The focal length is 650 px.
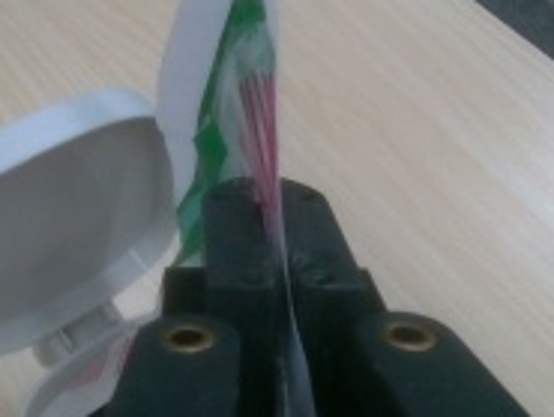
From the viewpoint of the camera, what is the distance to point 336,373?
0.08 meters

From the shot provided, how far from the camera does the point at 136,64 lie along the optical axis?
1.296 feet

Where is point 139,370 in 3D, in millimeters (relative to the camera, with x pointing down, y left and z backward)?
(16, 14, -65)

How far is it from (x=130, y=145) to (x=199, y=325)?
3.66 inches

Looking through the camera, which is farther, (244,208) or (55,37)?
(55,37)

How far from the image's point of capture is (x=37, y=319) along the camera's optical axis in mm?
181

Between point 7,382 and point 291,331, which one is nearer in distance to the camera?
point 291,331

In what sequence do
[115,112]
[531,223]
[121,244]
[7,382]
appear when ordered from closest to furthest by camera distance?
[115,112] → [121,244] → [7,382] → [531,223]

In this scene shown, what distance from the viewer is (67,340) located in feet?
0.62

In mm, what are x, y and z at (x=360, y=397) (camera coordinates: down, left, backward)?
(19, -8, -68)

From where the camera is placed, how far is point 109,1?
421mm

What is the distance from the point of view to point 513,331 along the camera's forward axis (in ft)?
1.12

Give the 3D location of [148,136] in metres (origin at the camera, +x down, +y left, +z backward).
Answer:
(-0.018, 0.032, -0.160)

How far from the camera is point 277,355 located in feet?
0.27

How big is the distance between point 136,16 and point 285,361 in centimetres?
37.9

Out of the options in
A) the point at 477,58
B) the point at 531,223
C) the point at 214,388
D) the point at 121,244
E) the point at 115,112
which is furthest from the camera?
the point at 477,58

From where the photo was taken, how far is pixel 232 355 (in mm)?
68

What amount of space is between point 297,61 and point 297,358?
36.0 centimetres

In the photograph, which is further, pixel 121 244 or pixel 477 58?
pixel 477 58

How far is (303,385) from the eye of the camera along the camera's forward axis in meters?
0.08

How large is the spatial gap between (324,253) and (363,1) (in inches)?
16.13

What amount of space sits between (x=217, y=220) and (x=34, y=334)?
11.0cm

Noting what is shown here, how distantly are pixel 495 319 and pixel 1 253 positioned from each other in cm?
26.4
